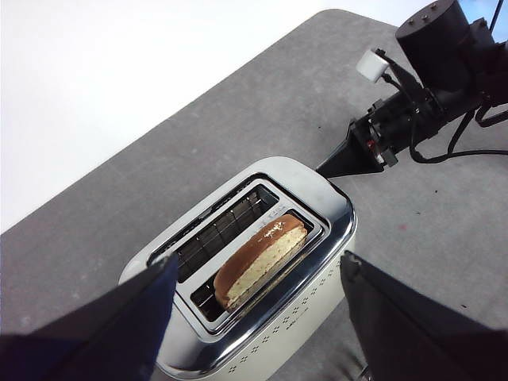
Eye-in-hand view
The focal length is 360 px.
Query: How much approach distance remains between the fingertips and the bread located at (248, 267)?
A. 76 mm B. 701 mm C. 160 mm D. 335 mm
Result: C.
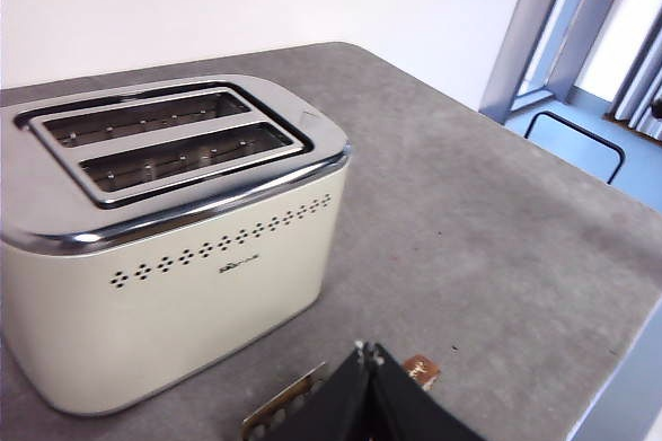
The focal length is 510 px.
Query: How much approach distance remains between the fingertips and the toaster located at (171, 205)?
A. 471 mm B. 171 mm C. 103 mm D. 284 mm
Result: B.
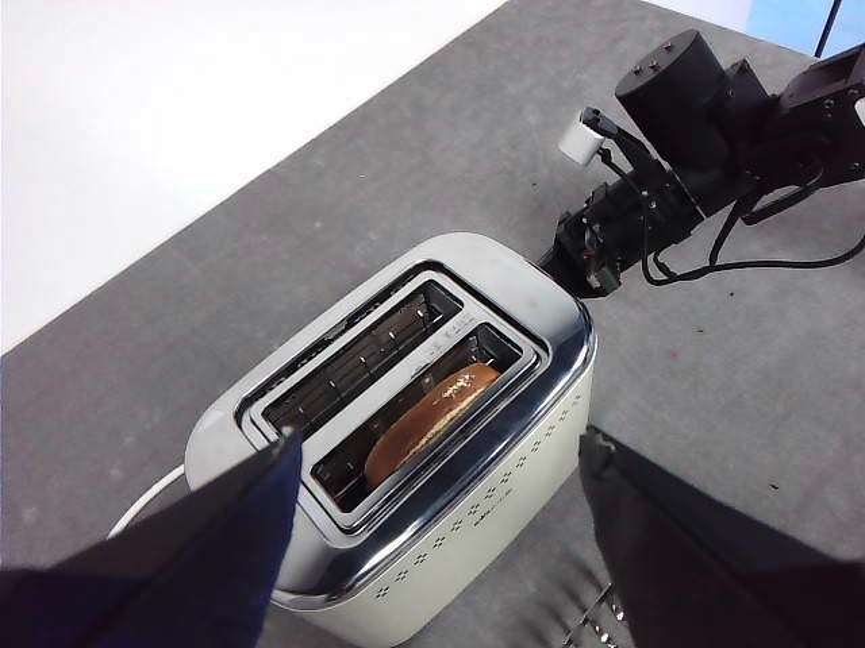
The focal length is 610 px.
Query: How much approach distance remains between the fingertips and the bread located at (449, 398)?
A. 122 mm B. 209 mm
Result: B.
